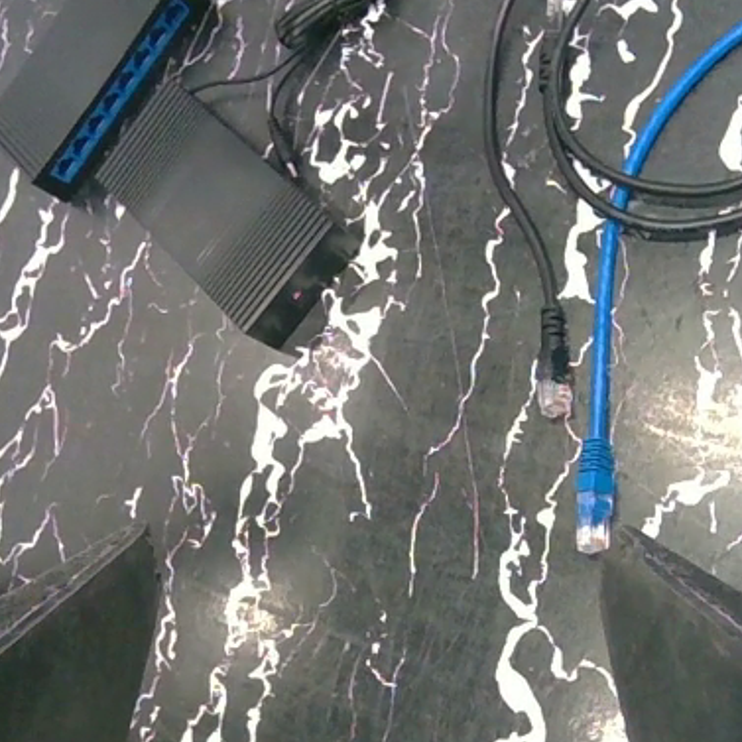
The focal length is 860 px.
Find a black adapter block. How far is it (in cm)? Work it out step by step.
Pixel: (231, 221)
Edge pixels: (180, 262), (265, 164)
Size in pixels = √((265 - 180)² + (262 - 164)²) = 130 px
Physical size ≈ 6.3 cm
Distance = focal length × physical size / size in pixels = 860 × 6.3 / 130 = 41.7 cm
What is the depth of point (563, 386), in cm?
34.4
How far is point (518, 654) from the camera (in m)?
0.343
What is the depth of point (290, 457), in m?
0.403
